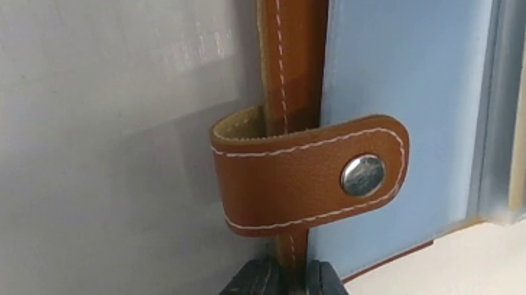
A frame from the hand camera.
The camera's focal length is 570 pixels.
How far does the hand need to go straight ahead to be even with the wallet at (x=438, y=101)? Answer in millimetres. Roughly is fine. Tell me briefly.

Around 27 mm to go.

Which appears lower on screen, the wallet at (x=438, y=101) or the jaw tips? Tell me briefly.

In the picture, the jaw tips appear lower than the wallet at (x=438, y=101).

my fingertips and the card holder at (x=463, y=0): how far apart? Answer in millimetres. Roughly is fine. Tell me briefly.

The gap is 77 mm.

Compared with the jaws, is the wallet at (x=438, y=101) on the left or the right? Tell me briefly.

Right.

